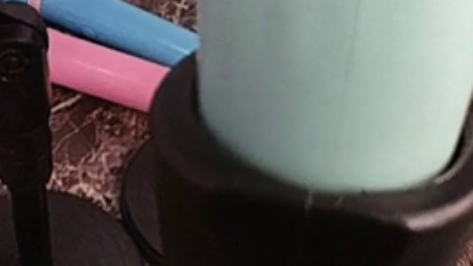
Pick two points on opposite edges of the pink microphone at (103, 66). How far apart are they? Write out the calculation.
Real size ≈ 3.1 cm
Endpoints: (93, 95), (109, 49)
Apparent size = sqrt((109 - 93)^2 + (95 - 49)^2) = 49 px
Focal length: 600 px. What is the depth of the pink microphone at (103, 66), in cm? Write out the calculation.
Depth = focal length * real size / apparent size = 600 * 3.1 / 49 = 38.0 cm
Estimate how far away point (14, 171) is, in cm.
20.3
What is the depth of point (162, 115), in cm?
7.3
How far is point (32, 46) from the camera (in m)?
0.164
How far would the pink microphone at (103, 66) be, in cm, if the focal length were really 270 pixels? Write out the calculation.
Depth = focal length * real size / apparent size = 270 * 3.1 / 49 = 17.1 cm
